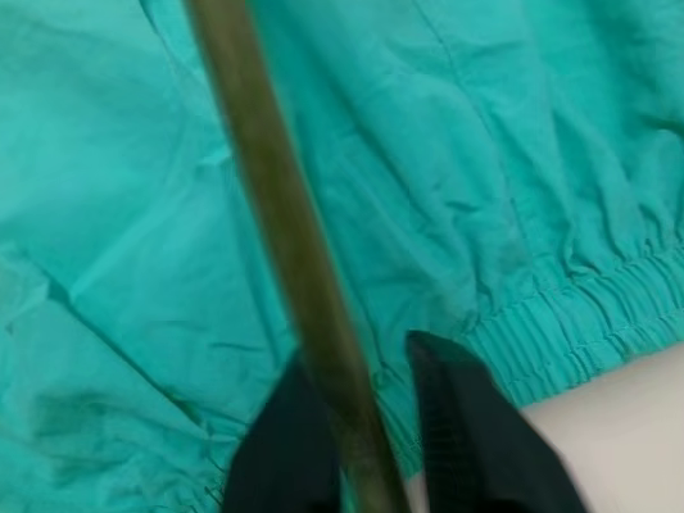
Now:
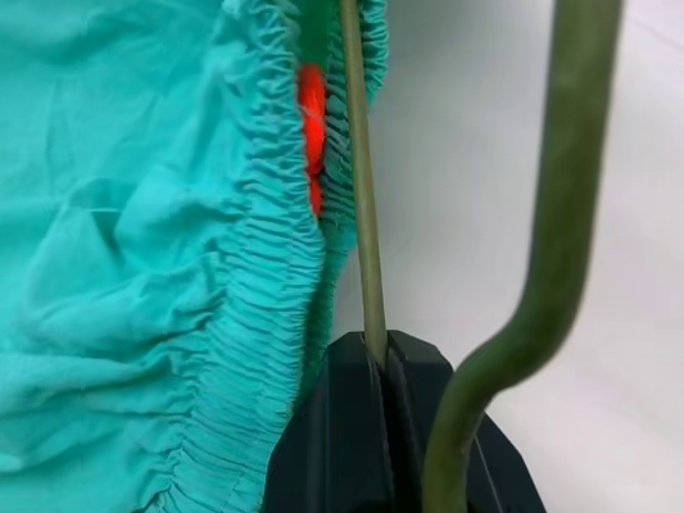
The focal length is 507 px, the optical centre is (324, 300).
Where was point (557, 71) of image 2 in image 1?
on the gripper
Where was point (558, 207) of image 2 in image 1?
on the gripper
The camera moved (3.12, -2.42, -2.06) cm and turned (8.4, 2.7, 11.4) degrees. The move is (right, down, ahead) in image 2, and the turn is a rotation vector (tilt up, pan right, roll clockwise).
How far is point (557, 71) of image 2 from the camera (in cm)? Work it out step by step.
Same point in image 1: it moves with the camera, so can't triangulate
Estimated depth ≈ 4.4 cm
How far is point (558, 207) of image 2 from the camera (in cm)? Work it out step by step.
Same point in image 1: it moves with the camera, so can't triangulate
Estimated depth ≈ 4.6 cm
